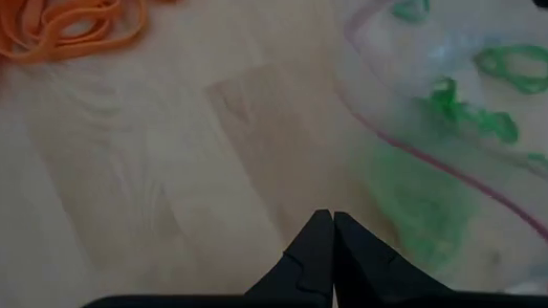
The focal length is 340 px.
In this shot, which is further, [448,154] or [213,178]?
[448,154]

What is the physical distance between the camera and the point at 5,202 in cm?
16.0

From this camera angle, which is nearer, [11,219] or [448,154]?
[11,219]

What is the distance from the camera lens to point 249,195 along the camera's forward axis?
0.598 feet

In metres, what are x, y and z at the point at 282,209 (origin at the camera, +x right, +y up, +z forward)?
(0.005, -0.030, 0.184)

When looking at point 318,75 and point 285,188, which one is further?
point 318,75

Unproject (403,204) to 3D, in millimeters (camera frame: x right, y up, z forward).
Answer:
(78, -30, 198)

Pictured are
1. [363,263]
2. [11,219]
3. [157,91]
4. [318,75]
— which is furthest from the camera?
[318,75]

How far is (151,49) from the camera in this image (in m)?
0.195

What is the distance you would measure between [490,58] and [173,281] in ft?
0.854

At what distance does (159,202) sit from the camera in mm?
173

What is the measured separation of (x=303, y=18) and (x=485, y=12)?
0.151 m

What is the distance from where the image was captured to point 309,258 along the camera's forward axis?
0.232 ft

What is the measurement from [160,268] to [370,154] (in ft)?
0.429

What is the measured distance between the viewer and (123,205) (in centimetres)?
16.9

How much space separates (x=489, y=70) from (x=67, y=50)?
27.0 centimetres

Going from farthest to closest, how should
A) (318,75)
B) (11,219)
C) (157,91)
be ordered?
(318,75) → (157,91) → (11,219)

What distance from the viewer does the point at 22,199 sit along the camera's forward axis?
0.162 meters

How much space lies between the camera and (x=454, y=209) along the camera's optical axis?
20.4 centimetres

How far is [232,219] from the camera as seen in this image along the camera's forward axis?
177 mm

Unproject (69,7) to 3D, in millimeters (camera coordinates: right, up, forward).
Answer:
(-105, 75, 184)

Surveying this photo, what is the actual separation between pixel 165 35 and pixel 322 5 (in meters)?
0.102
